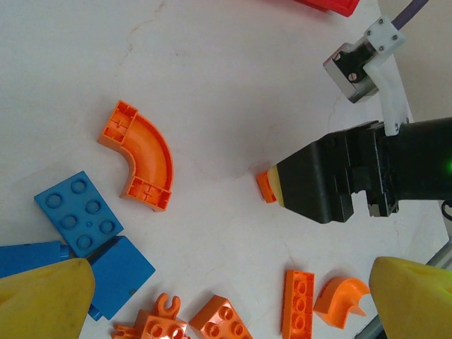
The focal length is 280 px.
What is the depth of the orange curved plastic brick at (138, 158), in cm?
20.7
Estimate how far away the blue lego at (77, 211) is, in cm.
17.5
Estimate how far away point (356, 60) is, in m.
0.197
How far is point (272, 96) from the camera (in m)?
0.328
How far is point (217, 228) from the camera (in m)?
0.251
